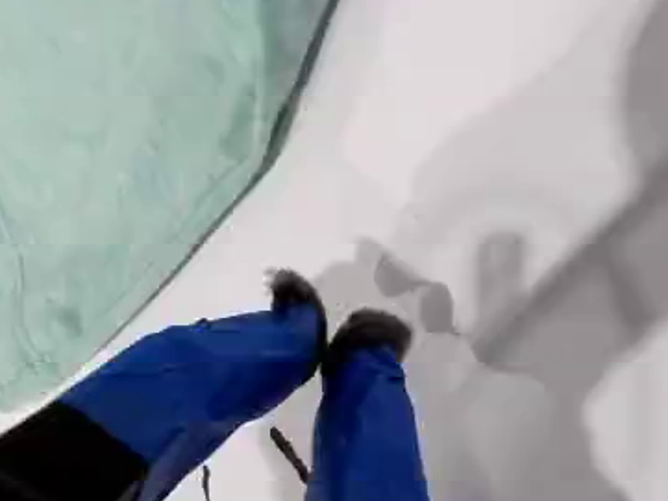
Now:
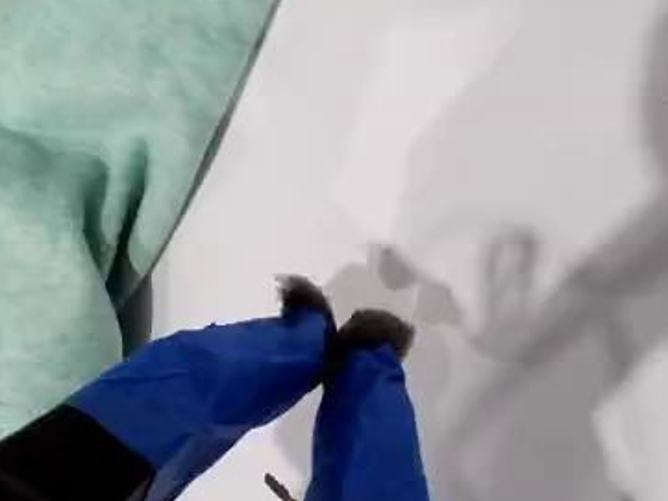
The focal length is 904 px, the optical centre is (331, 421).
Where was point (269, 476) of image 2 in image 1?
[275, 430]
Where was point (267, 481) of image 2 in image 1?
[272, 435]
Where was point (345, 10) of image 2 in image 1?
out of view
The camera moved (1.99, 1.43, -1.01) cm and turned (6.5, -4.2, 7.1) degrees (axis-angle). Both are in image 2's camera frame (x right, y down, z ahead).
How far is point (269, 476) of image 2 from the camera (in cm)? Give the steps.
In image 1: (275, 430)
Lens distortion: small
Corrected for the turn = (275, 430) rotated by (-6.5, 4.2, -7.1) degrees = (349, 536)
Disparity in x = 349 - 269 = 80 px
Pixels from centre = 349 - 331 = 18 px
Depth = (focal length · move right - pixels from centre · move ahead) / disparity = (904 · 1.99 - 18 · (-1.01)) / 80 = (1798.96 - (-18.18)) / 80 = 1817.14 / 80 = 22.7 cm
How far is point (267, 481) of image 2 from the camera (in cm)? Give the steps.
In image 1: (272, 435)
Lens distortion: small
Corrected for the turn = (272, 435) rotated by (-6.5, 4.2, -7.1) degrees = (347, 541)
Disparity in x = 347 - 267 = 80 px
Pixels from centre = 347 - 331 = 16 px
Depth = (focal length · move right - pixels from centre · move ahead) / disparity = (904 · 1.99 - 16 · (-1.01)) / 80 = (1798.96 - (-16.16)) / 80 = 1815.12 / 80 = 22.7 cm
